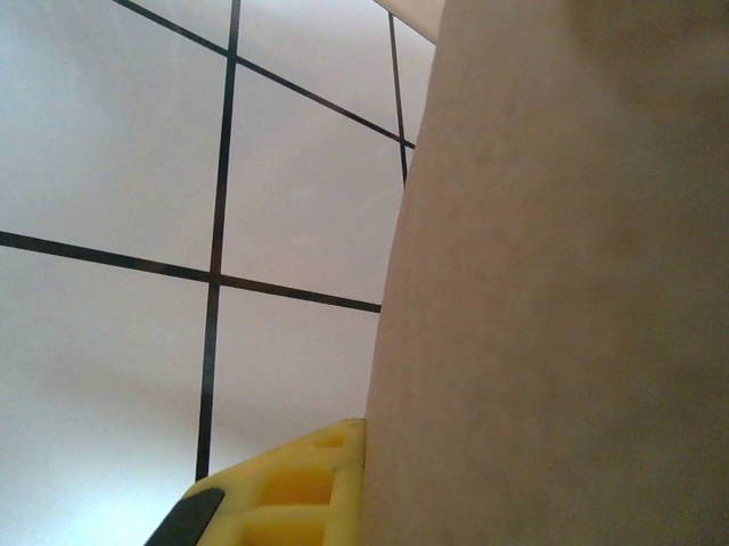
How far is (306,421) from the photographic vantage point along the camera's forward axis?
162 mm

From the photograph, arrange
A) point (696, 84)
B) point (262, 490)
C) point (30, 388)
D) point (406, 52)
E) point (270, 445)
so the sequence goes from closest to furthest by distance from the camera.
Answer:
1. point (696, 84)
2. point (262, 490)
3. point (30, 388)
4. point (270, 445)
5. point (406, 52)

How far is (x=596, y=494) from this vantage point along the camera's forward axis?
1.55 inches

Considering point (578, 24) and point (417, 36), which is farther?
point (417, 36)

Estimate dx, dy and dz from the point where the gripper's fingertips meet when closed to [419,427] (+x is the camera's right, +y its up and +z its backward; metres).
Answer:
(0.006, 0.014, 0.033)

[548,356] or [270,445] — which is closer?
[548,356]

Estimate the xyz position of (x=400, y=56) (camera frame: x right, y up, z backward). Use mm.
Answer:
(23, 135, -275)

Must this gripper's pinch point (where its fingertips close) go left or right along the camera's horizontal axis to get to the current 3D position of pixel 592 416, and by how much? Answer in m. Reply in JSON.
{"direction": "right", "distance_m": 0.019}

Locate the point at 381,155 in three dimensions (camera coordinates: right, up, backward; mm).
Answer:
(10, 63, -235)

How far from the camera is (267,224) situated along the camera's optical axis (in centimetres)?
17.6

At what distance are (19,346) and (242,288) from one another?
0.07m

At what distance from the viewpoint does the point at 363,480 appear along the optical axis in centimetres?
6.6

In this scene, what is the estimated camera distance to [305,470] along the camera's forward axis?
71 millimetres

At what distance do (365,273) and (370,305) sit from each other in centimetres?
1.5

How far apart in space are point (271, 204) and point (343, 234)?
0.04m

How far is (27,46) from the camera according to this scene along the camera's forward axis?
139mm

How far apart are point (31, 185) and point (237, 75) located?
0.09 meters

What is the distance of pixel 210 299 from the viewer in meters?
0.15

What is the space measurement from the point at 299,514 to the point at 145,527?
0.09 metres

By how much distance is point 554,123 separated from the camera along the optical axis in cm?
4.6

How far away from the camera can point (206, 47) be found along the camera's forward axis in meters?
0.18

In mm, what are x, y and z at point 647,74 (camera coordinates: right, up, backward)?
(26, 18, -40)

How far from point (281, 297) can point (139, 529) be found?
0.08 metres

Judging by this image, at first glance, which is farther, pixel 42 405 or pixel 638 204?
pixel 42 405

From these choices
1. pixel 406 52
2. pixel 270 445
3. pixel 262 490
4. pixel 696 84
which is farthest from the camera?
pixel 406 52

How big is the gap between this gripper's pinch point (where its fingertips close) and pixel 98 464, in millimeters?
77

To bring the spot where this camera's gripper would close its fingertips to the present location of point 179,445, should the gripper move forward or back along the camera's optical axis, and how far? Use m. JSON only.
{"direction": "forward", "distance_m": 0.039}
